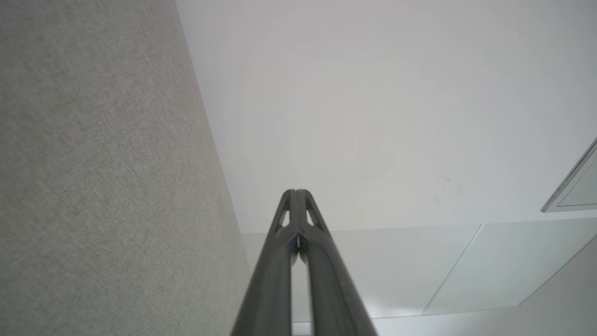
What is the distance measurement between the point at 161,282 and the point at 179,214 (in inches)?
2.88

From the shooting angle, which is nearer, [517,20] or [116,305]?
[116,305]

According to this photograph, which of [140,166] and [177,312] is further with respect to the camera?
[177,312]

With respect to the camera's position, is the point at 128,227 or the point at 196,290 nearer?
the point at 128,227

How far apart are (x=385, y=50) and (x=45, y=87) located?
50.9cm

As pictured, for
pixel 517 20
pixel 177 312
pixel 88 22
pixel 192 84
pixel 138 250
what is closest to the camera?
pixel 88 22

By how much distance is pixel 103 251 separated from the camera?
165 millimetres

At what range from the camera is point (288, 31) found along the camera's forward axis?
452 mm

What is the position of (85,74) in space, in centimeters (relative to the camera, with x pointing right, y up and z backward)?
(-14.7, 6.0, -15.5)

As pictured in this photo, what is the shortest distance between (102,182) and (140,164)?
0.04 meters

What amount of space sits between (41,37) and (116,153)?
0.09 metres

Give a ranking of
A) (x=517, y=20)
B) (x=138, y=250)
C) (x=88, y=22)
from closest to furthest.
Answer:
(x=88, y=22), (x=138, y=250), (x=517, y=20)

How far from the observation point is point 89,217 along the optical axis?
0.15 metres

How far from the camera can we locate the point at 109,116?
17.5cm

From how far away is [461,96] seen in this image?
1.650ft

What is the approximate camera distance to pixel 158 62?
24.9cm

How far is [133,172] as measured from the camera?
0.20 metres

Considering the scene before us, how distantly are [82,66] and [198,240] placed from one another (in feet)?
0.81

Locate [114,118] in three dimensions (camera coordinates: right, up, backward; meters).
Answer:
(-0.144, 0.033, -0.180)

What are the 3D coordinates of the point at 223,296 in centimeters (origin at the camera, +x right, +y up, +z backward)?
(-13.4, -25.4, -42.2)

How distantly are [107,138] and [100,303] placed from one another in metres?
0.12

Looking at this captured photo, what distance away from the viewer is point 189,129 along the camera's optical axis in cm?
31.5

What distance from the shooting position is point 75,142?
14.7 cm
